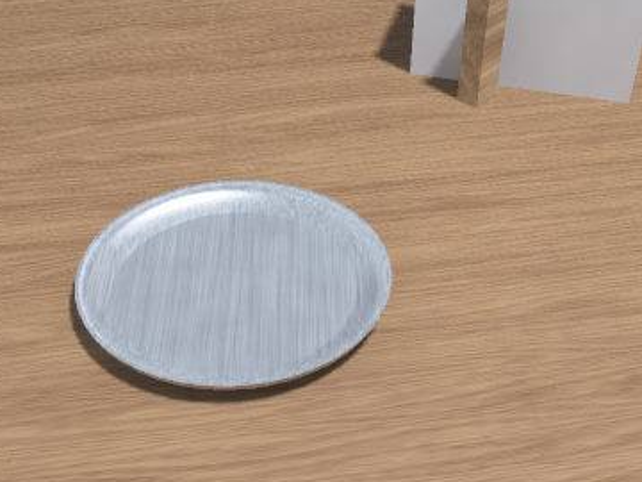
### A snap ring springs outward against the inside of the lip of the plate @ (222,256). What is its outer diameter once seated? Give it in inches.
6.0 in

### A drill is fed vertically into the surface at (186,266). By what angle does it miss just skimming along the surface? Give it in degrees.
90°

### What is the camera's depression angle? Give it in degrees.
38°

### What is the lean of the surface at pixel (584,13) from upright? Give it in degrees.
0°

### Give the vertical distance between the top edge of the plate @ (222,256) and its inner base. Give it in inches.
0.4 in

